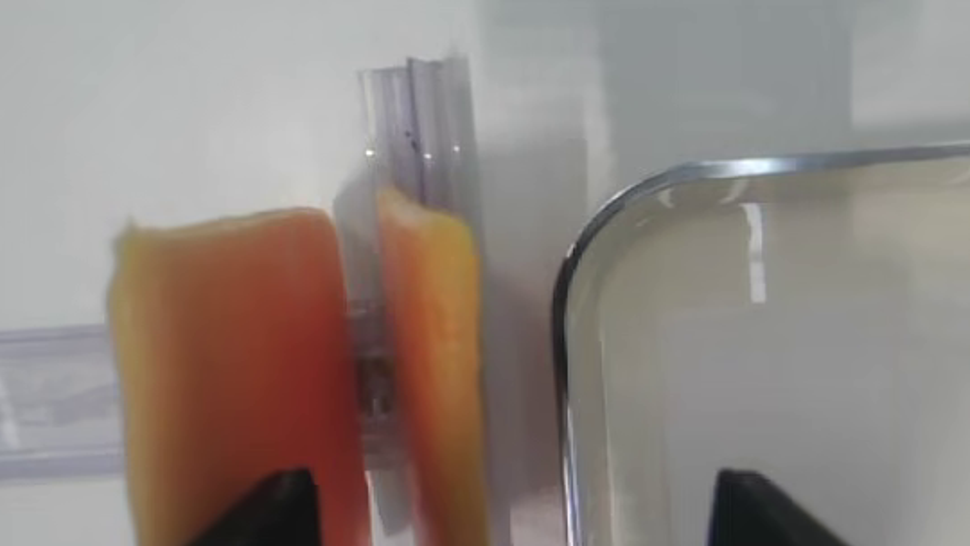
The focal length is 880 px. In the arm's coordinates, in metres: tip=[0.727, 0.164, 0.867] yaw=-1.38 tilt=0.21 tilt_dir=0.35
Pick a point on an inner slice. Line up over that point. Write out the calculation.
Inner slice: pixel (442, 451)
Going straight down, the gripper lands at: (514, 505)
Gap right in the image ~ -0.008 m
Gap up in the image ~ 0.013 m
Image right, in the arm's axes = (cos(yaw), sin(yaw)) = (cos(-1.38), sin(-1.38)) = (0.190, -0.982)
Image up, in the arm's axes = (-sin(yaw), cos(yaw)) = (0.982, 0.190)
Move = gap right * image right + gap up * image up = -0.008 * (0.190, -0.982) + 0.013 * (0.982, 0.190) = (0.011, 0.010) m
Goal = tip + move = (0.727, 0.164) + (0.011, 0.010) = (0.738, 0.174) m
Length of the move = sqrt(0.011**2 + 0.010**2) = 0.015 m
Lined up before the move (within 0.02 m)? 0.015 < 0.02, so yes
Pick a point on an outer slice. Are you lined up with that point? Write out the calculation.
Outer slice: pixel (227, 378)
Going straight down, the gripper lands at: (514, 505)
Gap right in the image ~ -0.037 m
Gap up in the image ~ 0.019 m
Image right, in the arm's axes = (cos(yaw), sin(yaw)) = (cos(-1.38), sin(-1.38)) = (0.190, -0.982)
Image up, in the arm's axes = (-sin(yaw), cos(yaw)) = (0.982, 0.190)
Move = gap right * image right + gap up * image up = -0.037 * (0.190, -0.982) + 0.019 * (0.982, 0.190) = (0.012, 0.040) m
Goal = tip + move = (0.727, 0.164) + (0.012, 0.040) = (0.739, 0.204) m
Length of the move = sqrt(0.012**2 + 0.040**2) = 0.042 m
Lined up (within 0.02 m)? 0.042 >= 0.02, so no
